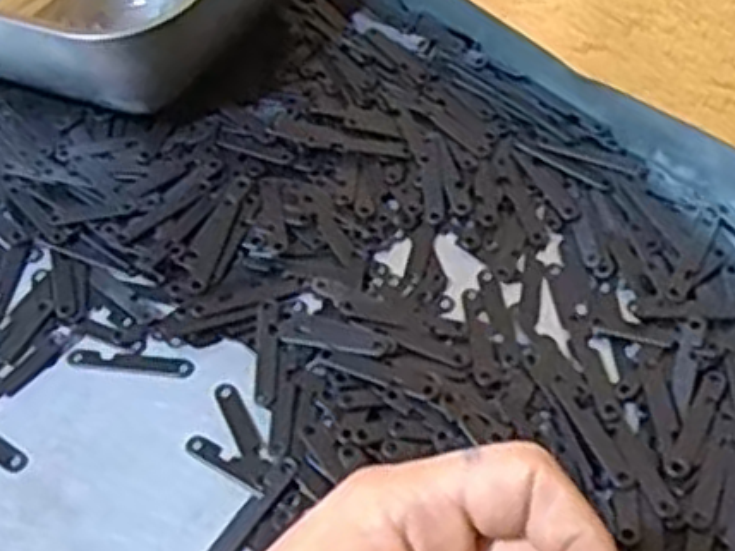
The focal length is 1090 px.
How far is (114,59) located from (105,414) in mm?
161

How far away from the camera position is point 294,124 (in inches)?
20.60

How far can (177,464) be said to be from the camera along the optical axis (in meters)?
0.410

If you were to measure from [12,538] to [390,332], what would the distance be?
0.528 feet

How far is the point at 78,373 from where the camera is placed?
441 mm

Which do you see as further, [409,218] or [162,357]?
[409,218]

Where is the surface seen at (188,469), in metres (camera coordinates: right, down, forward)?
(-0.067, 0.071, 0.409)

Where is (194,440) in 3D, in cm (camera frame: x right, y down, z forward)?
(-6.5, 6.2, 41.6)

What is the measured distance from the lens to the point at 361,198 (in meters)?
0.494

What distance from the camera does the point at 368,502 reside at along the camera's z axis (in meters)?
0.272

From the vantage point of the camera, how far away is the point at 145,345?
1.467 feet

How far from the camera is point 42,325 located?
45.5 centimetres

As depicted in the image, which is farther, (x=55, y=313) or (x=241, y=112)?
(x=241, y=112)

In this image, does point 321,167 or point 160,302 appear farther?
point 321,167

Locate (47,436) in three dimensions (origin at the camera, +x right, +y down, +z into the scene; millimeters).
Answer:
(-124, 62, 422)

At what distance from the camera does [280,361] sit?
0.437 metres

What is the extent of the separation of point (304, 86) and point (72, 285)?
156 mm

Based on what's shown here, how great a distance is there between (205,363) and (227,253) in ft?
0.182

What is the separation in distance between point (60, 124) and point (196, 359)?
16.1 cm

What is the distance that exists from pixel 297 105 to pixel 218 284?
11.5cm

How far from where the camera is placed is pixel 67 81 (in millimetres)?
524
